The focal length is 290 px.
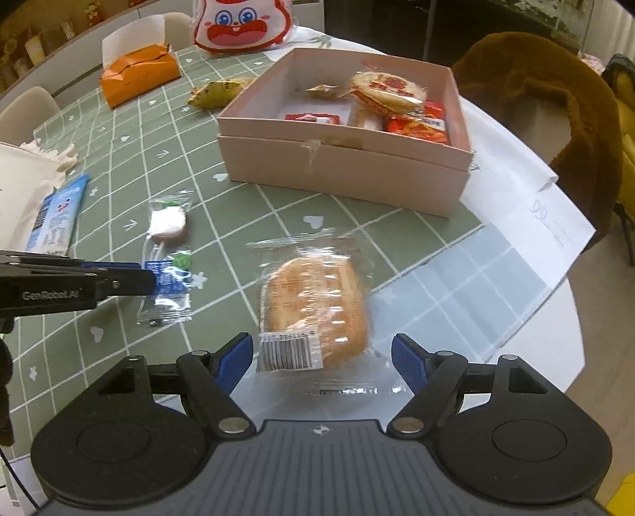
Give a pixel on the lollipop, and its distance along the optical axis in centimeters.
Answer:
(169, 254), 22.0 centimeters

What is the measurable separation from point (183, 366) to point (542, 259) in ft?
0.895

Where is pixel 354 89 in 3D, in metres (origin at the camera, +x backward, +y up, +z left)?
(-0.243, 0.169, -0.032)

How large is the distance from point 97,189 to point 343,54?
0.340m

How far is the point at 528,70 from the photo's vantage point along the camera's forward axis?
0.420 metres

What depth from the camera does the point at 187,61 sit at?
18.96 inches

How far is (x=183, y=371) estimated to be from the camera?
7.7cm

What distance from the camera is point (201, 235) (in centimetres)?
22.8

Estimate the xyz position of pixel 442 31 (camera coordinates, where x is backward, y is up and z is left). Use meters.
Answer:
(-1.535, 1.763, -0.904)

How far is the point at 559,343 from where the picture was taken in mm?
171

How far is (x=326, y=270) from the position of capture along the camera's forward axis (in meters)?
0.150

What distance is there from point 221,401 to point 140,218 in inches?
9.67

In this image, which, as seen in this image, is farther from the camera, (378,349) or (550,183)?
(550,183)

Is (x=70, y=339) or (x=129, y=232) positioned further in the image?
(x=129, y=232)

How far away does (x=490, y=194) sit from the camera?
24.7 centimetres

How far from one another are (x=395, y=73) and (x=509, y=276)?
0.267 meters

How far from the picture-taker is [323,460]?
0.153 feet

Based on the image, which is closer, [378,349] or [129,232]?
[378,349]

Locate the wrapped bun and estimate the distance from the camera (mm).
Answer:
[313,313], 137 mm
